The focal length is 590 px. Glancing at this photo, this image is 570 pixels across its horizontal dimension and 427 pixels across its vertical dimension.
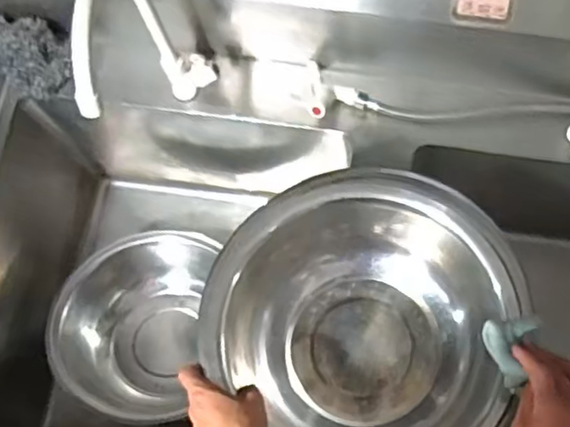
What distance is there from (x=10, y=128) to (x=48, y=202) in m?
0.13

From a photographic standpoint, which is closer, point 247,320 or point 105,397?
point 247,320

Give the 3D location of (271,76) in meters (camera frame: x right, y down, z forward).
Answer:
(-0.013, -0.199, 0.983)

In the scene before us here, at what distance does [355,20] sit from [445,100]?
0.584 ft

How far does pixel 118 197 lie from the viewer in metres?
1.22

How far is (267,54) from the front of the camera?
3.156ft

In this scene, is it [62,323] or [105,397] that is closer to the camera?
[105,397]

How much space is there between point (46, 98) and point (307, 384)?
1.928ft

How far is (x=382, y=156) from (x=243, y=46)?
26.5 cm

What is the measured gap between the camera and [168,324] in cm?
121.2

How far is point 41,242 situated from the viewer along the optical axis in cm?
106.5

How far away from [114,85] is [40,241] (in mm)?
288

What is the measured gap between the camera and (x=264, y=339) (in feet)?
2.42

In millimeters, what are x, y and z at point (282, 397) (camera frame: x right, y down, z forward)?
(-2, 234, 723)

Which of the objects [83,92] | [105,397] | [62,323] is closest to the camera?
[83,92]

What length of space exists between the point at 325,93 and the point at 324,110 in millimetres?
31

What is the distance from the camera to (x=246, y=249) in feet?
2.31

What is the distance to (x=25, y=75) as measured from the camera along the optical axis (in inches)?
38.78

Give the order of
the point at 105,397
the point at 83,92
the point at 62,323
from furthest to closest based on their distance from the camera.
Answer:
the point at 62,323 > the point at 105,397 > the point at 83,92

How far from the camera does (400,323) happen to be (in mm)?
759

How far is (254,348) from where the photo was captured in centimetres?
73.3

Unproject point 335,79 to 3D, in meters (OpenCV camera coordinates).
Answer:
(0.083, -0.192, 0.943)

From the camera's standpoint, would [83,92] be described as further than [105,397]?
No
